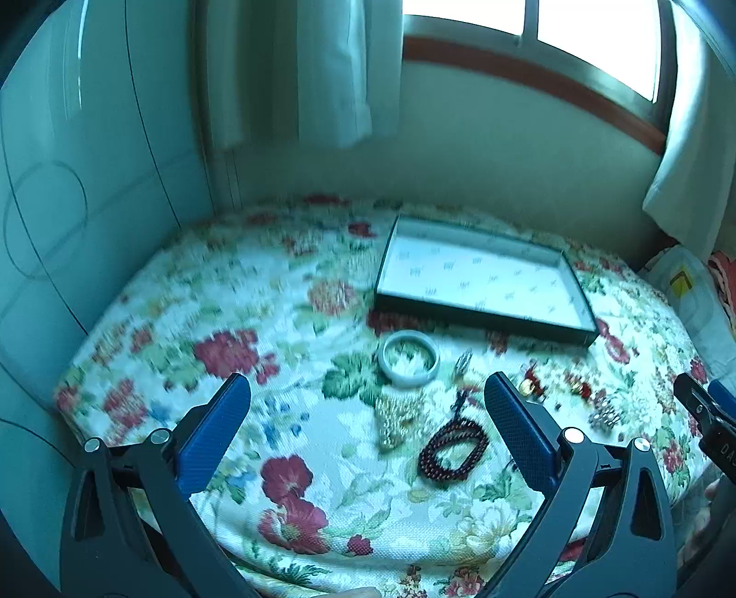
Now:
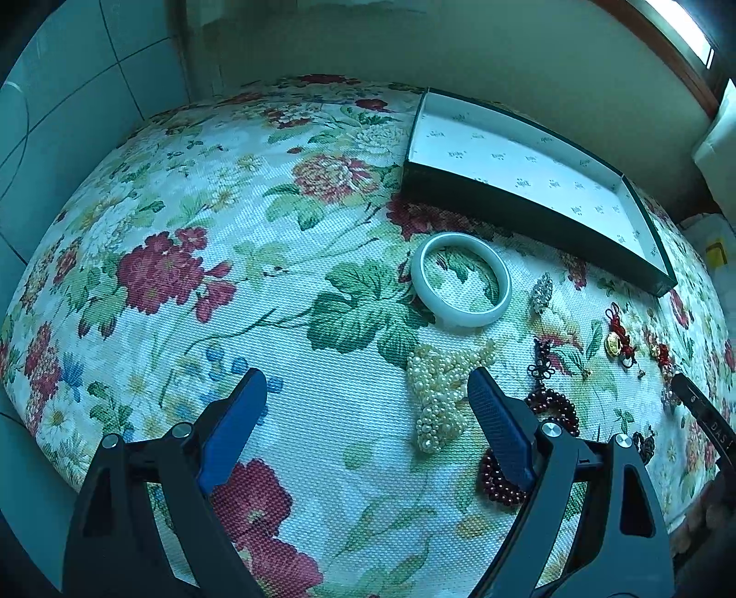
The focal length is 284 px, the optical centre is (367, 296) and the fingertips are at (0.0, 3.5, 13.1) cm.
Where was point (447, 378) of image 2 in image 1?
[396, 411]
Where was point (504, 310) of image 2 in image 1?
[435, 375]
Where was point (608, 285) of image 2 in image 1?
[529, 348]
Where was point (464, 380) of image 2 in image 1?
[407, 411]
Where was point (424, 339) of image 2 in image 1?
[384, 391]
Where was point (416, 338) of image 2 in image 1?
[380, 391]
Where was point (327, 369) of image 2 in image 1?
[332, 408]
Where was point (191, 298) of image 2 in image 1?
[251, 371]
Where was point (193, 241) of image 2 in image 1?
[248, 338]
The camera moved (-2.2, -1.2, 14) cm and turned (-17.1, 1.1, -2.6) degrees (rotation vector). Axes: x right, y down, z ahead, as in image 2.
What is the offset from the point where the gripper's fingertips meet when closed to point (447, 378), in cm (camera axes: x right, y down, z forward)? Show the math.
Match in image 1: (396, 411)
Lens distortion: small
Without the rotation = (396, 411) rotated by (17.1, -1.1, 2.6) degrees = (386, 321)
Shift in x = 386 − 447 = -61 px
Pixels from centre = 386 − 367 = 19 px
Depth = (focal length × move right − pixels from centre × move ahead) / shift = (284 × (-2.2) − 19 × 14) / (-61) = (-624.8 − 266) / (-61) = -890.8 / (-61) = 14.6 cm
Right of the camera ≈ 4.3 cm
Down from the camera ≈ 4.4 cm
Offset = (right, down, depth) − fingertips = (4.3, 4.4, 14.6) − (0.0, 3.5, 13.1) = (4.3, 0.9, 1.5) cm
Between the fingers? maybe
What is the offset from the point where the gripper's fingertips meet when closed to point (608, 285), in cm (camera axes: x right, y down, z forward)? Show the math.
Match in image 1: (529, 348)
Lens distortion: too large to triangulate
Estimated depth ≈ 19.5 cm
Right of the camera ≈ 22.7 cm
Down from the camera ≈ -1.1 cm
Offset = (right, down, depth) − fingertips = (22.7, -1.1, 19.5) − (0.0, 3.5, 13.1) = (22.7, -4.6, 6.4) cm
Between the fingers? no
